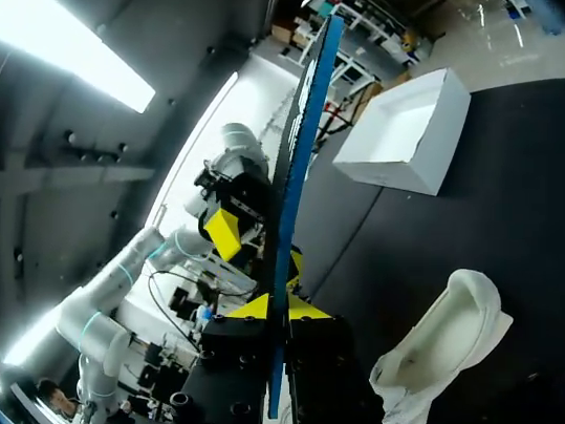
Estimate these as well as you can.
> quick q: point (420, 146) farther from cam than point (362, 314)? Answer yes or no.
No.
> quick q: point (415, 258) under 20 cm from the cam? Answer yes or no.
No.
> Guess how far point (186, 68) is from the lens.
~353 cm.
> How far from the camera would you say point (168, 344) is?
~412 cm.
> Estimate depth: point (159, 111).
~357 cm.
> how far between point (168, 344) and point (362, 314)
~559 cm.
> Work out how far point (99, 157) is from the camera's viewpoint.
~224 cm.
